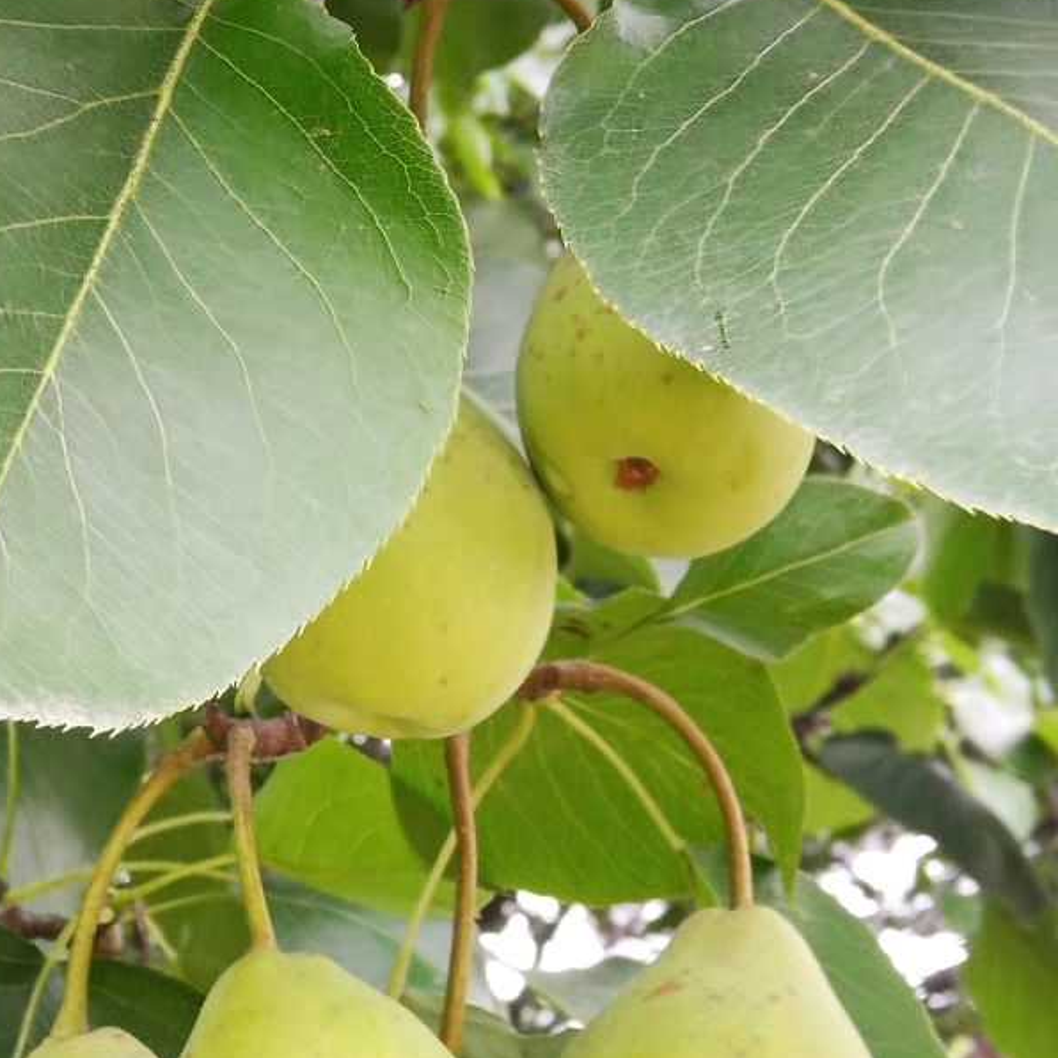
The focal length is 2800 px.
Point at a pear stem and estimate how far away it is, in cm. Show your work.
Position in the image: (465, 892)
Endpoints: (457, 1057), (465, 734)
Apparent size = √((465 − 457)² + (1057 − 734)²) = 323 px
Actual size ≈ 4.2 cm
Distance from the camera = focal length × actual size ÷ apparent size = 2800 × 4.2 ÷ 323 = 36.4 cm
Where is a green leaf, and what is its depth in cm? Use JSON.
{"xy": [105, 313], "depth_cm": 27.8}
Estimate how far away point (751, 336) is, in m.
0.28
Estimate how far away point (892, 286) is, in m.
0.28
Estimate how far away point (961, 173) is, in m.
0.29
